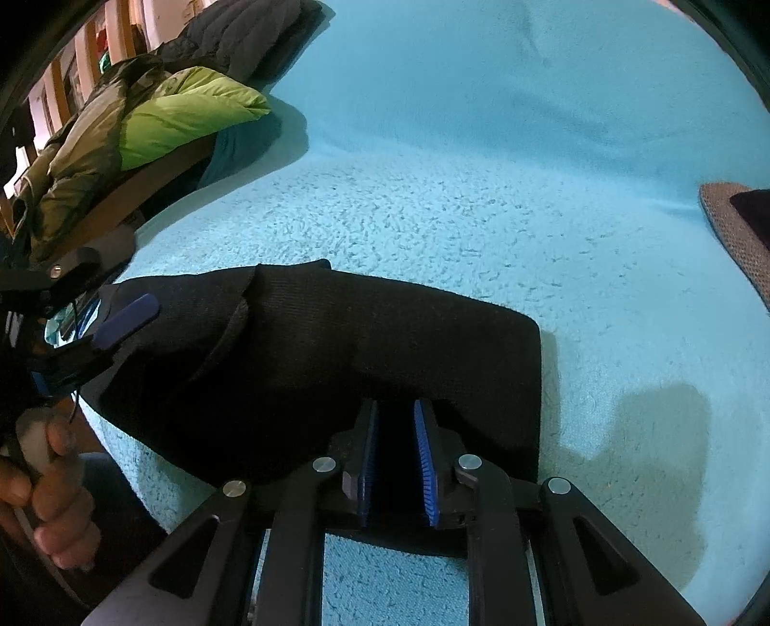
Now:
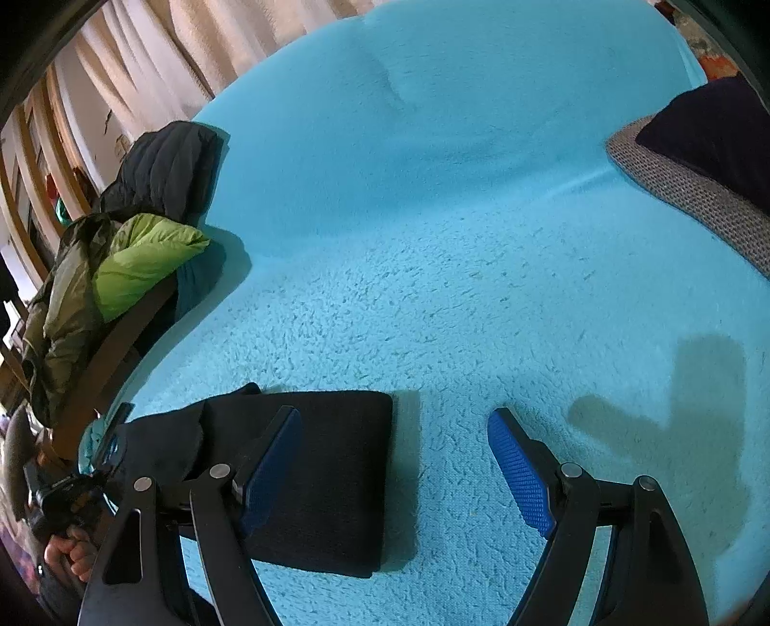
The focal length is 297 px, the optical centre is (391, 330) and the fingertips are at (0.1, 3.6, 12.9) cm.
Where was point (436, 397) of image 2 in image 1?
[572, 347]
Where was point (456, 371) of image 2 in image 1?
[588, 326]
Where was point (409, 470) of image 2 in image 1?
[548, 423]
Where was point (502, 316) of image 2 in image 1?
[622, 289]
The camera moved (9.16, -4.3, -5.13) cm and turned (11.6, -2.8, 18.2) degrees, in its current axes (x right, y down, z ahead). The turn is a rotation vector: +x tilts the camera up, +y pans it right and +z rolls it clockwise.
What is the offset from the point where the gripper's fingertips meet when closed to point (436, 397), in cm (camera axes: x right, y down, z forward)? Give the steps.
Same point in image 1: (572, 347)
Lens distortion: too large to triangulate
Depth by eye ≈ 20.5 cm
Right of the camera ≈ 3.2 cm
Down from the camera ≈ 4.8 cm
From the fingertips = (right, down, depth) − fingertips = (3.2, 4.8, 20.5) − (0.1, 3.6, 12.9) = (3.1, 1.2, 7.6) cm
Between the fingers? no
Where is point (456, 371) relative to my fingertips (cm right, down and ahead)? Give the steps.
Same point in image 1: (588, 326)
Lens distortion: too large to triangulate
Depth by eye ≈ 21.6 cm
Right of the camera ≈ 4.9 cm
Down from the camera ≈ 3.0 cm
From the fingertips = (right, down, depth) − fingertips = (4.9, 3.0, 21.6) − (0.1, 3.6, 12.9) = (4.8, -0.6, 8.7) cm
Between the fingers? no
